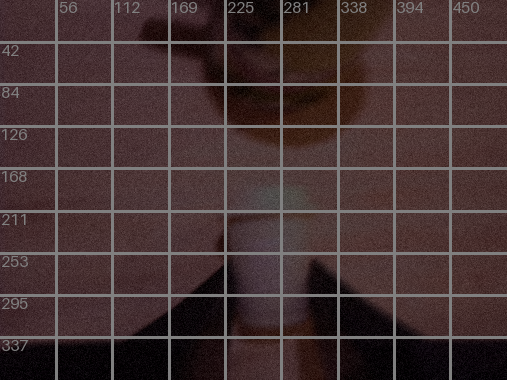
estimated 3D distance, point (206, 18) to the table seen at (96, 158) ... 93 mm
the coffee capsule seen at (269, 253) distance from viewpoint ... 111 mm
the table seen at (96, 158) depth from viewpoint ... 154 mm
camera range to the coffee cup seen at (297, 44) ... 126 mm
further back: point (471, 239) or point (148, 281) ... point (471, 239)
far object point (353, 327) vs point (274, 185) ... point (274, 185)
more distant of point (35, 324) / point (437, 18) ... point (437, 18)
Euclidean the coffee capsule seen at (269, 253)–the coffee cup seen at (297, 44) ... 74 mm
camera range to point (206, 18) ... 186 mm
